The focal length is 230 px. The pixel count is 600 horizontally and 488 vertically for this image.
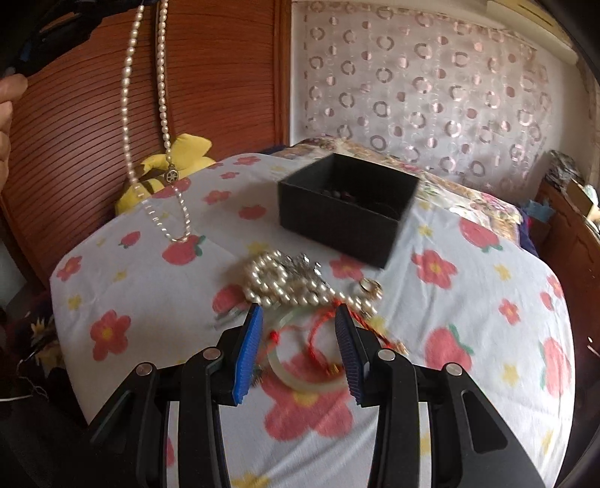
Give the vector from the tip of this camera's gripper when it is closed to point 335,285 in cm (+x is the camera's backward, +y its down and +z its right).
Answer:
(-7.1, -0.8, 3.1)

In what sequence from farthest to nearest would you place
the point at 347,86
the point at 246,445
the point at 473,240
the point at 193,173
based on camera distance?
1. the point at 347,86
2. the point at 193,173
3. the point at 473,240
4. the point at 246,445

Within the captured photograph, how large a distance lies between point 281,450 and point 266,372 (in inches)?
2.20

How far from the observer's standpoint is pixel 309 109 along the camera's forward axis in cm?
193.3

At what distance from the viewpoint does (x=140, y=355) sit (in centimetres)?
14.0

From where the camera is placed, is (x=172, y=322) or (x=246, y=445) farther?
(x=172, y=322)

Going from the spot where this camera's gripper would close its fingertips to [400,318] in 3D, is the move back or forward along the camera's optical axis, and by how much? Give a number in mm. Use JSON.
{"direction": "forward", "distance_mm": 44}

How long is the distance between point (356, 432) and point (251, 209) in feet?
0.881

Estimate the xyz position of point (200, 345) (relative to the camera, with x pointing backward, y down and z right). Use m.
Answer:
(-0.154, 0.070, -0.075)

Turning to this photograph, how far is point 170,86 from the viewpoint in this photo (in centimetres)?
58.4

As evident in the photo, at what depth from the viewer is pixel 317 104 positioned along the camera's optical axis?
1867mm

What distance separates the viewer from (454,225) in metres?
0.277

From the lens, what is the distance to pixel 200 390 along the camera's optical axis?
2.20 inches

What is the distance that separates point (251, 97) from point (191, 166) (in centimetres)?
60.8

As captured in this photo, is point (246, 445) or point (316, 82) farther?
point (316, 82)

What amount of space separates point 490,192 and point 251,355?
2202 millimetres

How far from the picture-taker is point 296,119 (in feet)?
6.787

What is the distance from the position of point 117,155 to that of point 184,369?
34.11 inches

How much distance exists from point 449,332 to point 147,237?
34.8cm

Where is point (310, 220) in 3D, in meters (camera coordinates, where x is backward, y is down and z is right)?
(-0.230, -0.033, 0.012)

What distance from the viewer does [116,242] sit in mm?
243

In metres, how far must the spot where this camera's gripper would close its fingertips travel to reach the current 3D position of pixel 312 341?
0.040

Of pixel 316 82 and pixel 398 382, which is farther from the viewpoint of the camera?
pixel 316 82

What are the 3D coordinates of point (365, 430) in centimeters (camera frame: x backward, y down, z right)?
(-10.9, 11.2, 4.2)

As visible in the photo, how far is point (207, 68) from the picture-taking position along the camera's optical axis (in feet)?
2.194

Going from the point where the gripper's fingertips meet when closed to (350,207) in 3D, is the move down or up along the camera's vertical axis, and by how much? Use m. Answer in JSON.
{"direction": "up", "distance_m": 0.076}

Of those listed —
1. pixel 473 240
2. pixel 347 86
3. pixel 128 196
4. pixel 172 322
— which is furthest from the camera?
pixel 347 86
